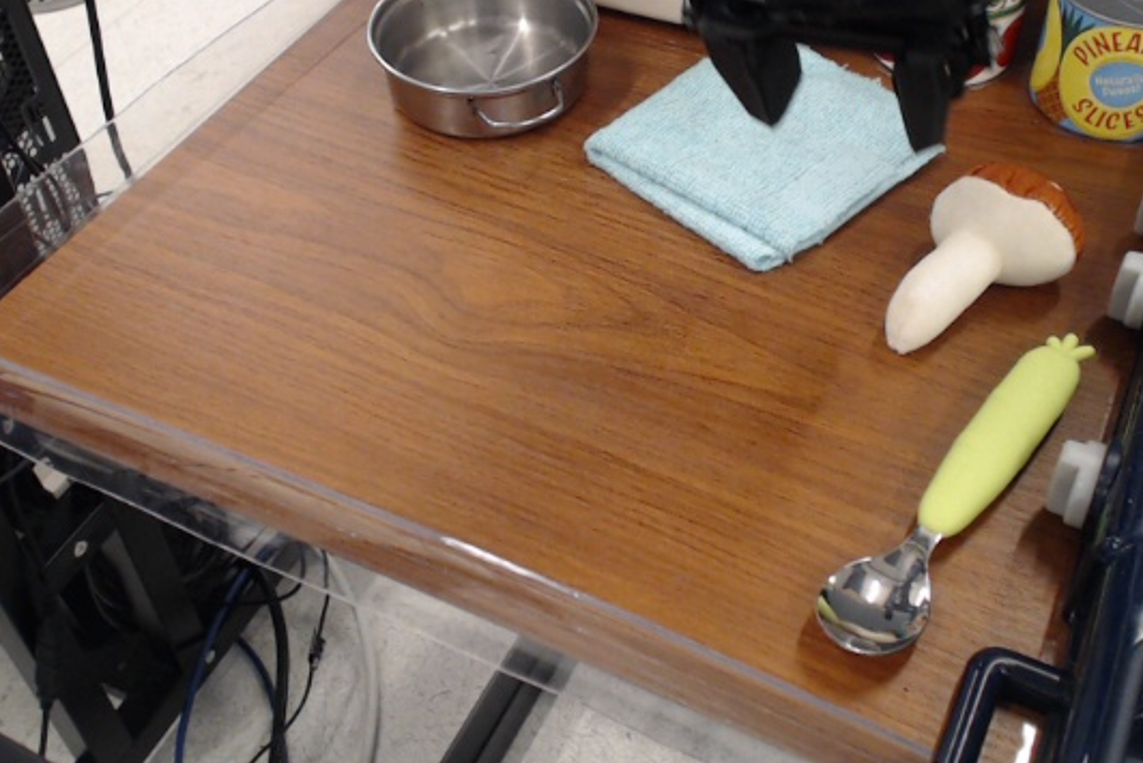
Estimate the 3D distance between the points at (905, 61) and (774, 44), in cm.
6.0
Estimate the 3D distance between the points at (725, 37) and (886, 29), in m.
0.050
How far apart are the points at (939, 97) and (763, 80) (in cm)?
6.6
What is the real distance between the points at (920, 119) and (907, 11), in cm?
4.4
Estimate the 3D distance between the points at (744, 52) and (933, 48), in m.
0.063
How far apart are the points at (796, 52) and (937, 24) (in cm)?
7.8
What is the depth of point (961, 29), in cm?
38.1
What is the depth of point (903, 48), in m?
0.389
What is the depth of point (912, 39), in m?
0.385
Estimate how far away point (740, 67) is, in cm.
41.9
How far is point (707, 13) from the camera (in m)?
0.411
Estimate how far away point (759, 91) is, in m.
0.428
